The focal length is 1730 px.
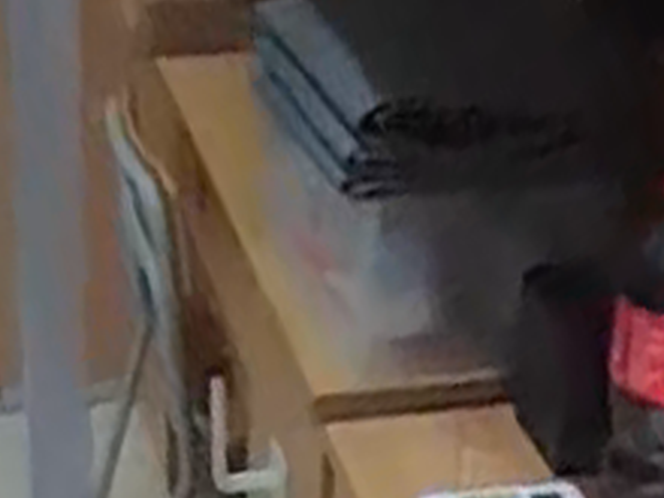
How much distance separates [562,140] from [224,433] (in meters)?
0.427

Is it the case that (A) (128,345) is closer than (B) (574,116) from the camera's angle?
No

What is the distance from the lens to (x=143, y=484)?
2198 mm

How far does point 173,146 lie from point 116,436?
445 mm

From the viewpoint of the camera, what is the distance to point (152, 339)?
81.79 inches

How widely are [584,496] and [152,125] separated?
2.905 feet

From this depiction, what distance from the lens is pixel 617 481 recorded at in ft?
4.010

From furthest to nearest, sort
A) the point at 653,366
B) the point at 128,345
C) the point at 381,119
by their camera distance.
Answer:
the point at 128,345, the point at 381,119, the point at 653,366

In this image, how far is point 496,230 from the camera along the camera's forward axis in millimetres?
1484

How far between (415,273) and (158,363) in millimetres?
684

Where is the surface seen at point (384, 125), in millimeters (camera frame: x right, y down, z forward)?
(42, -98, 1364)

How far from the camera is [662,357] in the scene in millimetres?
1219

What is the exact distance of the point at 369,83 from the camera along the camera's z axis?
1335mm

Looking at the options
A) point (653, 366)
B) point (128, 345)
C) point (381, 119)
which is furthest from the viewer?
point (128, 345)

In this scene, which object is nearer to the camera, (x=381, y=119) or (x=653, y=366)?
(x=653, y=366)

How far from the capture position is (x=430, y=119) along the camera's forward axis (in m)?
1.388

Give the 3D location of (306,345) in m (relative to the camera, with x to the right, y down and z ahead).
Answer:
(-0.022, 0.084, 1.518)

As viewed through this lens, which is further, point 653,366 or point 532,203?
point 532,203

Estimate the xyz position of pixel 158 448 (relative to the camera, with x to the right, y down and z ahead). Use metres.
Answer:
(-0.214, 0.245, 2.151)

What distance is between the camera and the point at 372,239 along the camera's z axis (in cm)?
145.9

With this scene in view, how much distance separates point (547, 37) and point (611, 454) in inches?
13.46

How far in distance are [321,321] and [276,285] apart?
50 millimetres

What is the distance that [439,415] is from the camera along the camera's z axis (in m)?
1.362
